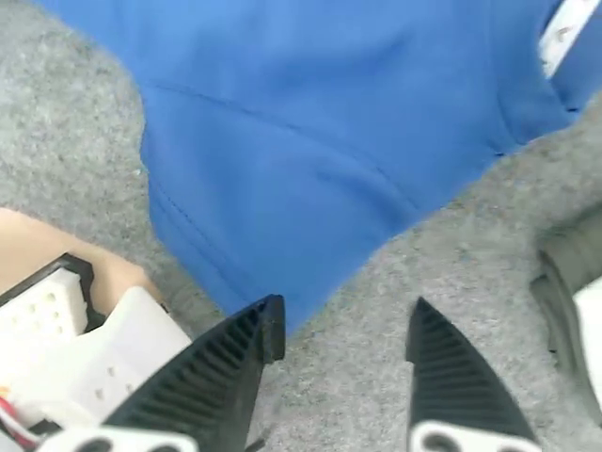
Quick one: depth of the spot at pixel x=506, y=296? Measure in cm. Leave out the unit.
24.5

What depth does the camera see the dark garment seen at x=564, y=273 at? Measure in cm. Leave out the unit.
20.6

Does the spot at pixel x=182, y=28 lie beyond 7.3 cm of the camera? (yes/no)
yes

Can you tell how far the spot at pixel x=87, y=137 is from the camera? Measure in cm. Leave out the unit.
18.8

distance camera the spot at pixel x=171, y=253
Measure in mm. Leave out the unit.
208

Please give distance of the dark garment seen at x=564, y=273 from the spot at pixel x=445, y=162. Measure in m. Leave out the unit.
0.078

